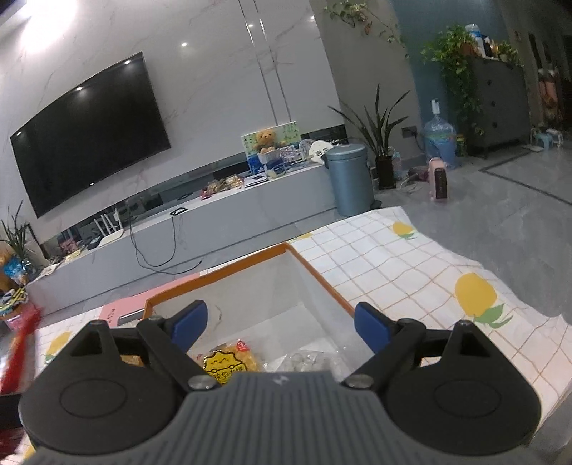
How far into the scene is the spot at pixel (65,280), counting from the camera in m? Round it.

approx. 1.4 meters

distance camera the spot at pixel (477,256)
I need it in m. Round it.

approx. 0.9 meters

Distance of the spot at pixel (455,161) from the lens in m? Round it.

approx. 1.8 meters

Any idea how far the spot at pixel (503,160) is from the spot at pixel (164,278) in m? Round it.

approx. 2.8 meters

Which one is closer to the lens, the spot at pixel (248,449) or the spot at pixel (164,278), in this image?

the spot at pixel (248,449)

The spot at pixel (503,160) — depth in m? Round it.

approx. 1.6 meters

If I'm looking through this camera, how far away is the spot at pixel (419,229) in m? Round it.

approx. 1.2 meters

